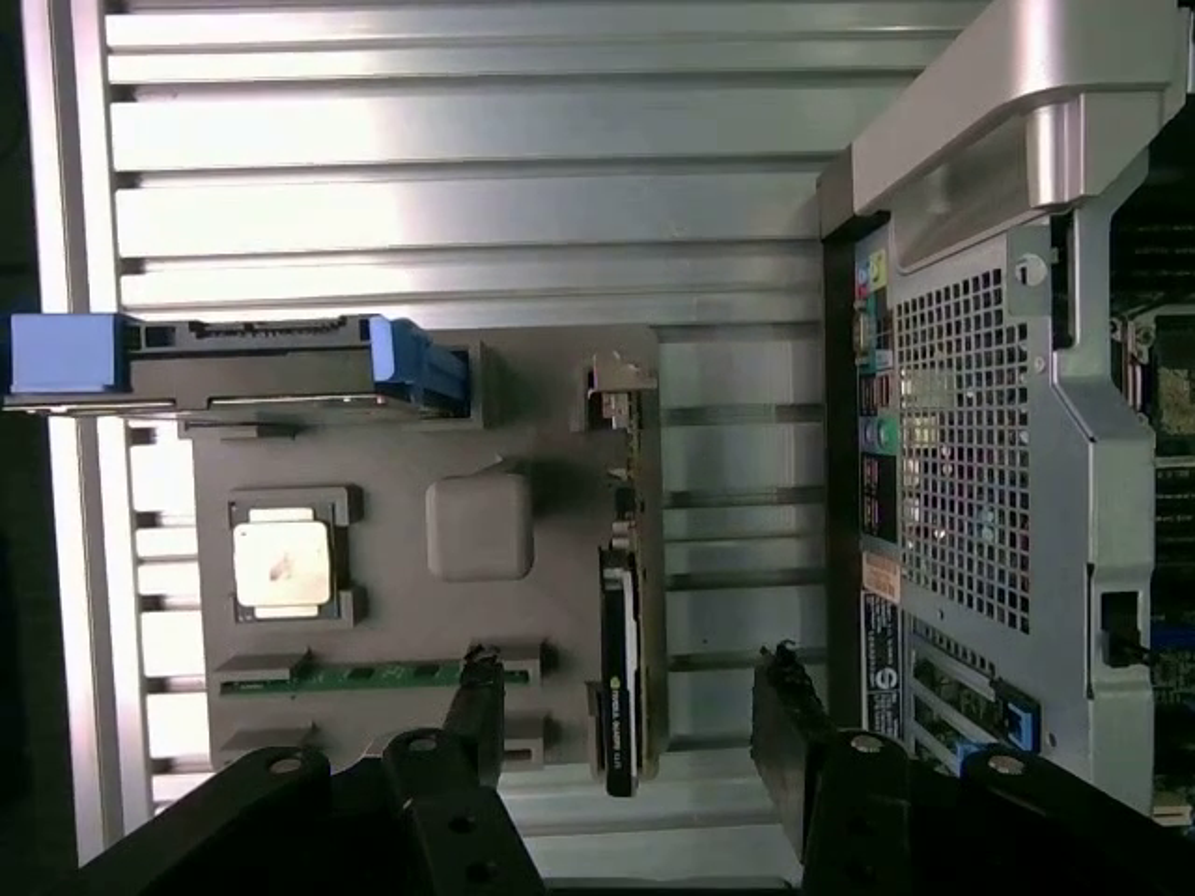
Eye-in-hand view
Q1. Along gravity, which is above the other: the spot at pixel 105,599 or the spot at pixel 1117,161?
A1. spot at pixel 1117,161

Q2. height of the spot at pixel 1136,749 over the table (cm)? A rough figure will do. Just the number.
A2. 17

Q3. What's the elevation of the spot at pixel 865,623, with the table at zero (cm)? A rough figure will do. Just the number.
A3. 2

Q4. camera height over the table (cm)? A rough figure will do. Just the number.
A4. 35

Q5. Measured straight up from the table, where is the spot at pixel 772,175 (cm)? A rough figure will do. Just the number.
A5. 0

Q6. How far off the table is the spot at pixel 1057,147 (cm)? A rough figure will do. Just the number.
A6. 16

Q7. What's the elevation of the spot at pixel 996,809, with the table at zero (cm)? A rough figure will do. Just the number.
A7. 26

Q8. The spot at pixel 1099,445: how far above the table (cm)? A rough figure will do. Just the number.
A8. 17

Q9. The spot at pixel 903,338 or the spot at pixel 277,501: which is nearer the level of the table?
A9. spot at pixel 277,501

